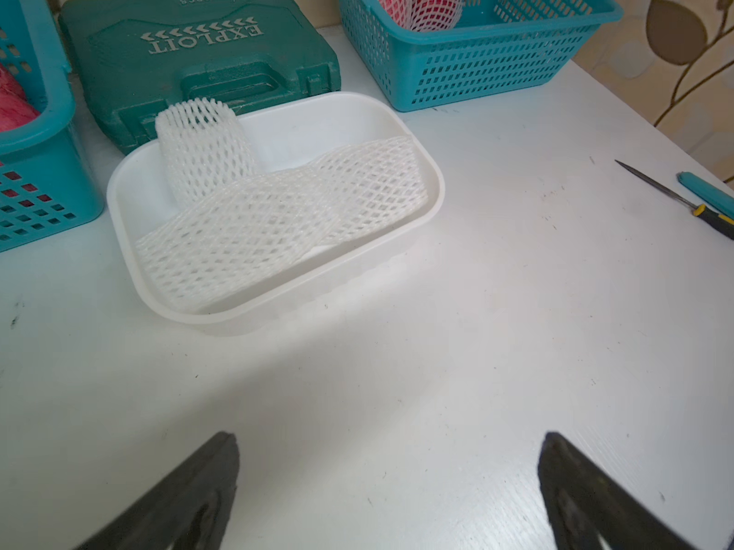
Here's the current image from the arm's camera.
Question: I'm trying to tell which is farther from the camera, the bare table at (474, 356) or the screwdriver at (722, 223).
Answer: the screwdriver

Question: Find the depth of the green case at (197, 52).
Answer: 32.9cm

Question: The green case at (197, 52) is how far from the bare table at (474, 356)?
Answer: 39.5cm

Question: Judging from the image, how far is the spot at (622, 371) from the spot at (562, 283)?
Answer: 9.1cm

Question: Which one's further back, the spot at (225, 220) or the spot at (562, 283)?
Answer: the spot at (562, 283)

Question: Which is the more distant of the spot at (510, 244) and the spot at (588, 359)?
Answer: the spot at (510, 244)

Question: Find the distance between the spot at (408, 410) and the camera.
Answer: 24.3cm

